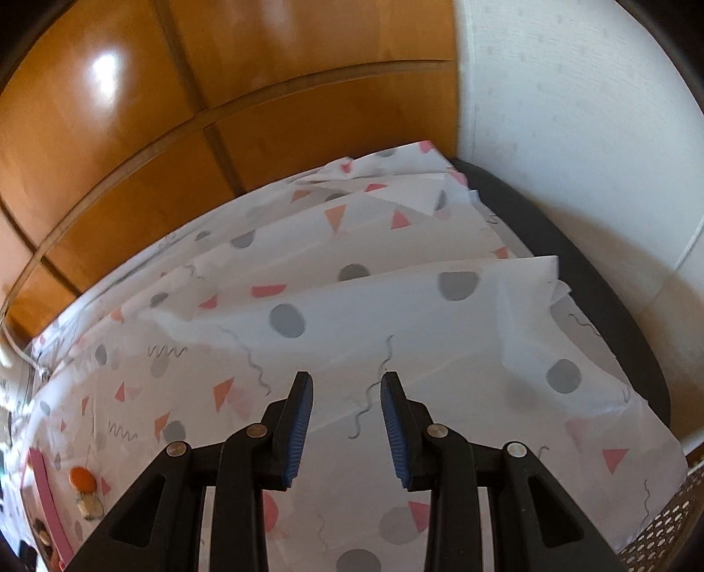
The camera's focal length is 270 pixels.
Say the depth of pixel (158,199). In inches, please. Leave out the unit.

11.7

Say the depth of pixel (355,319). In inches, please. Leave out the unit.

8.0

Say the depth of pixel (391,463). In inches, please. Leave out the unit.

6.5

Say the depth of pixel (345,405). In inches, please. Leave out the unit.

7.6

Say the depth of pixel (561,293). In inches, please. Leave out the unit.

8.2

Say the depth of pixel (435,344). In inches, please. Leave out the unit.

7.7

